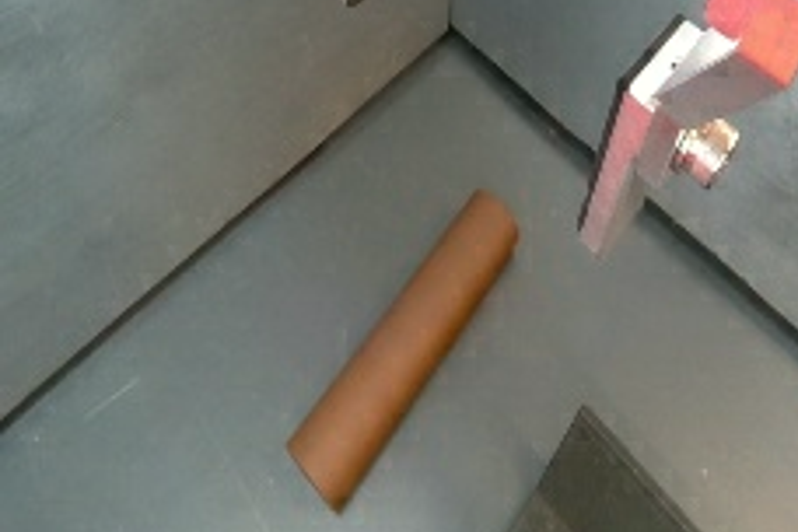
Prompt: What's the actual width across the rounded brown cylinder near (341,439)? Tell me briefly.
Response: 3 cm, roughly.

